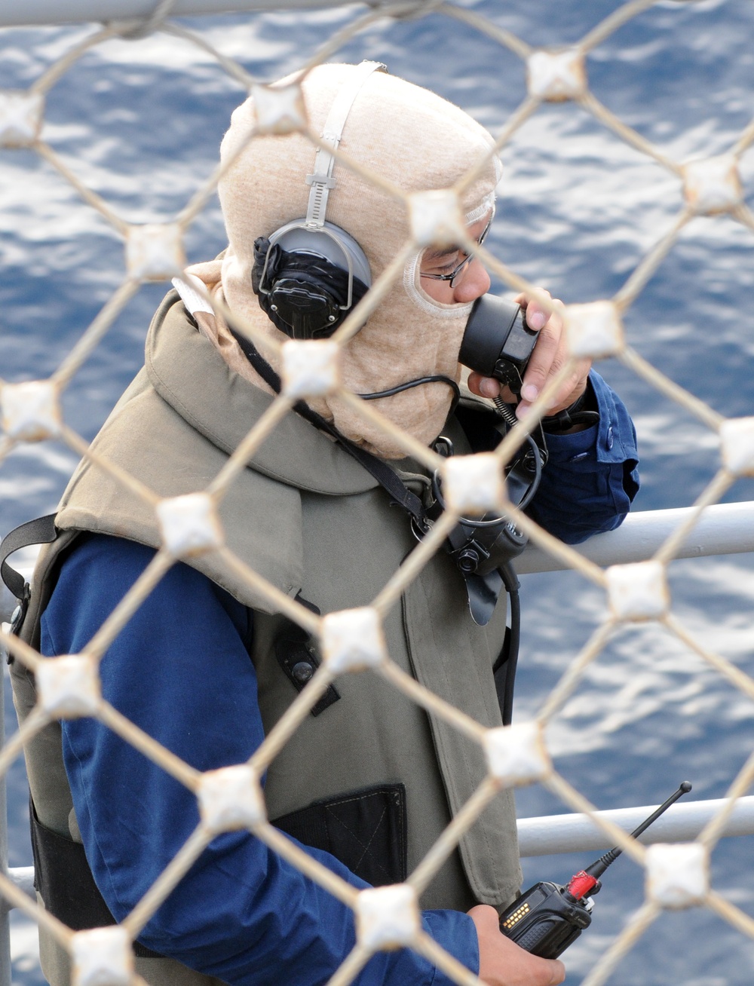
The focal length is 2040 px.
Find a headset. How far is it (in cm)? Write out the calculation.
Position in the image: (314, 246)
Edges: (295, 337), (364, 61)
Apparent size = sqrt((364 - 295)**2 + (337 - 61)**2) = 284 px
True size ~ 19.5 cm
Distance = focal length * true size / apparent size = 2040 * 19.5 / 284 = 140.1 cm
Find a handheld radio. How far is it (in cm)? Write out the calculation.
Position in the image: (565, 903)
Edges: (516, 943), (689, 787)
Apparent size = sqrt((689 - 516)**2 + (943 - 787)**2) = 233 px
True size ~ 16.7 cm
Distance = focal length * true size / apparent size = 2040 * 16.7 / 233 = 146.2 cm
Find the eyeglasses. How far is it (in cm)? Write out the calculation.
Position in the image: (461, 264)
Edges: (433, 280), (491, 225)
Apparent size = sqrt((491 - 433)**2 + (280 - 225)**2) = 80 px
True size ~ 5.7 cm
Distance = focal length * true size / apparent size = 2040 * 5.7 / 80 = 145.3 cm
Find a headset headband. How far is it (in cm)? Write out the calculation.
Position in the image: (334, 138)
Edges: (307, 225), (364, 61)
Apparent size = sqrt((364 - 307)**2 + (225 - 61)**2) = 174 px
True size ~ 11.9 cm
Distance = focal length * true size / apparent size = 2040 * 11.9 / 174 = 139.5 cm
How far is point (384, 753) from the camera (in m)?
1.432
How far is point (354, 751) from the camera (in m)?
1.418
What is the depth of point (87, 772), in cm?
132.9
